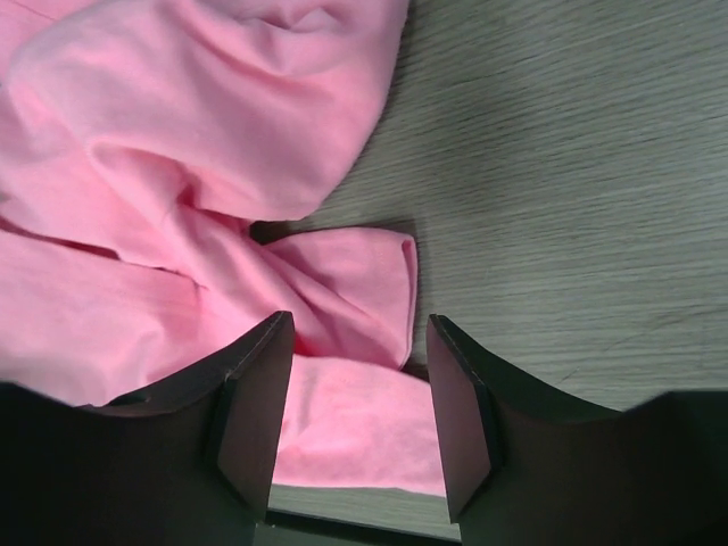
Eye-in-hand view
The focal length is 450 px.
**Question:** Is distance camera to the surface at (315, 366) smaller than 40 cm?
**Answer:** Yep

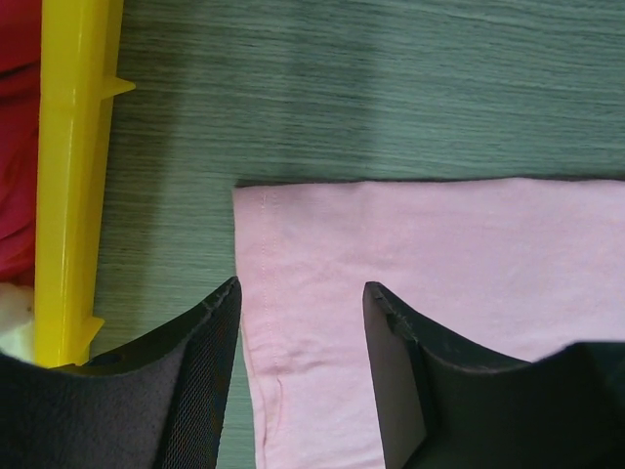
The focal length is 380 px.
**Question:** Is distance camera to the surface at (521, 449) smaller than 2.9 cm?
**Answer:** Nope

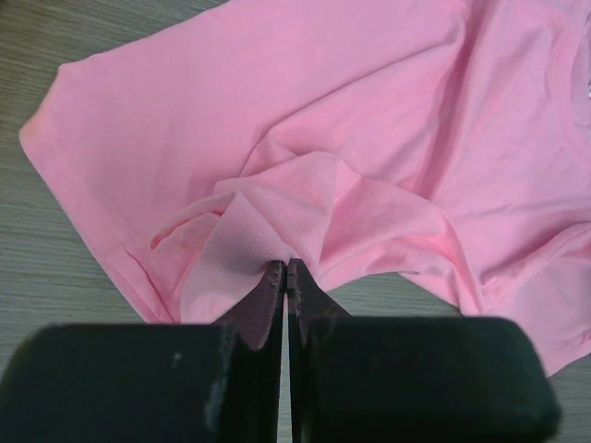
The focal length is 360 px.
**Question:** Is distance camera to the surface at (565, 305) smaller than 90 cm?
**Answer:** Yep

